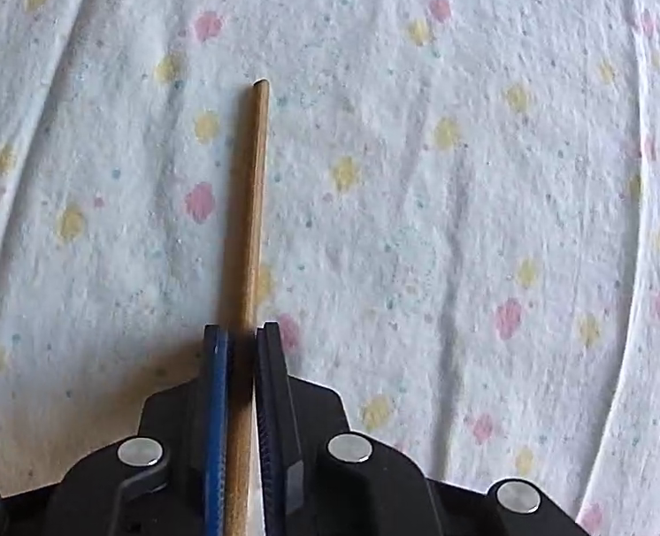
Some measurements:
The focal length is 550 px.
Query: Depth of the tablecloth @ (502,28) from the viewer?
A. 101 mm B. 152 mm C. 228 mm
Result: B.
Query: How far away from the viewer does the surface at (385,172) sit?
A. 141 mm B. 98 mm
Result: A.
Query: distance from camera to the surface at (604,242)?
A. 152 mm B. 99 mm
Result: A.
